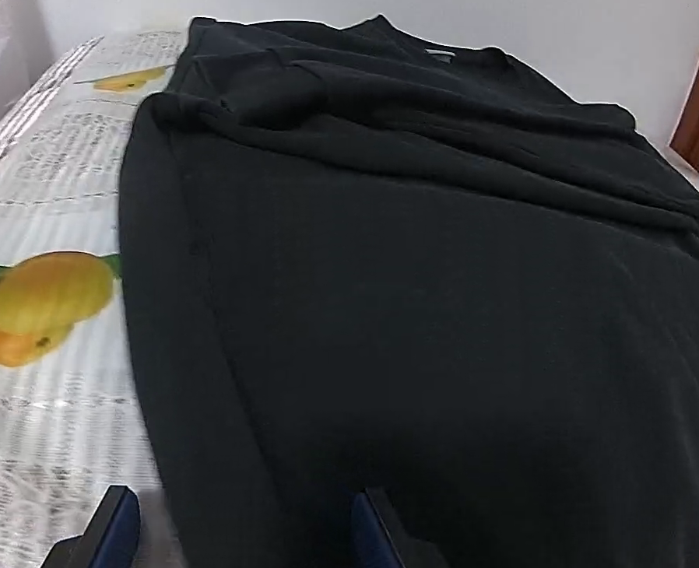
**Question:** Tell which is farther away: the surface at column 372, row 286 or the surface at column 453, row 534.
**Answer:** The surface at column 372, row 286.

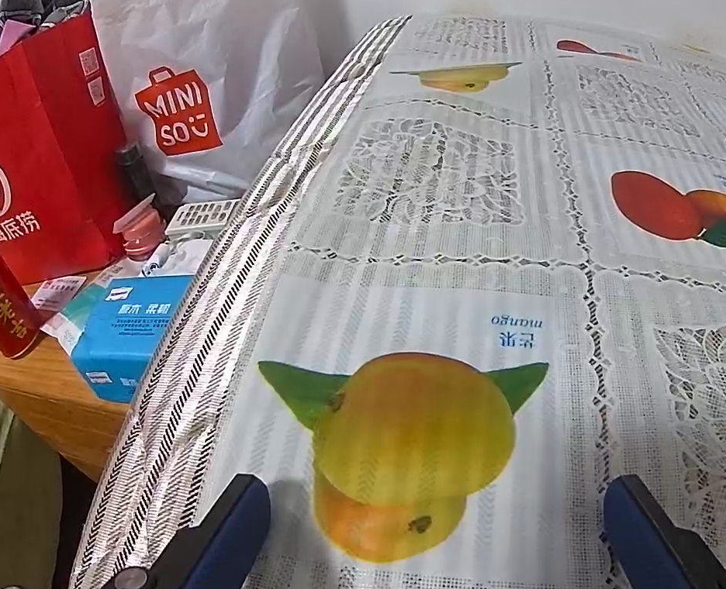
**Question:** Tell which is farther away: the surface at column 339, row 149 or the surface at column 414, row 371.
**Answer:** The surface at column 339, row 149.

